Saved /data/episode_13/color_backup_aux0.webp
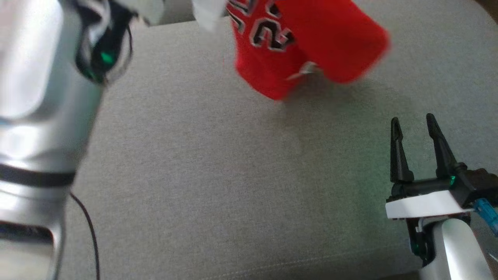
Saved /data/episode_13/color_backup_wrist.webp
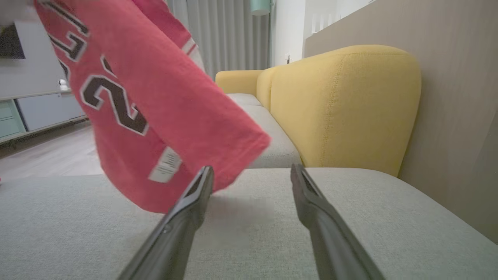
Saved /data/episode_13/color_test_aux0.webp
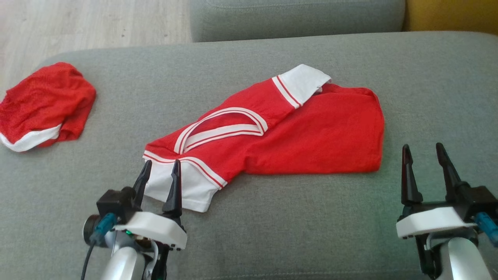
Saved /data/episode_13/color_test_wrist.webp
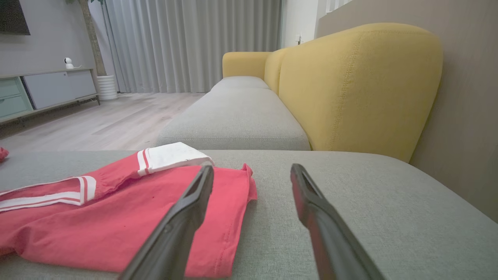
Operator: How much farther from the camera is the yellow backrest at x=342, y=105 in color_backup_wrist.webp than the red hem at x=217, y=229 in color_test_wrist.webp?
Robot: 34.4 cm
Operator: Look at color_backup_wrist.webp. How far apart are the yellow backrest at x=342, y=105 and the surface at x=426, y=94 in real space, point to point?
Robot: 27.0 cm
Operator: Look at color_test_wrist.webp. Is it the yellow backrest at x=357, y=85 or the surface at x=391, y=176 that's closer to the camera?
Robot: the surface at x=391, y=176
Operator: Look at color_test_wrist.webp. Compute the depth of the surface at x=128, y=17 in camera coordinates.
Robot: 314.6 cm
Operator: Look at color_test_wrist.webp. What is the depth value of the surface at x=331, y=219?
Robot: 7.1 cm
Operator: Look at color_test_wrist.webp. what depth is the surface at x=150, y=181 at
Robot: 25.8 cm
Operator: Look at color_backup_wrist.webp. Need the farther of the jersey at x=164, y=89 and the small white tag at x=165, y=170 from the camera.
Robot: the small white tag
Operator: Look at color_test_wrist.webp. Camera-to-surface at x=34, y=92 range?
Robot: 175.2 cm
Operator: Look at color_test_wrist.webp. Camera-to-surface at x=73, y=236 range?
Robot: 20.2 cm
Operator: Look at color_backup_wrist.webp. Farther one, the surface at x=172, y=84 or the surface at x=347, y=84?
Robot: the surface at x=347, y=84
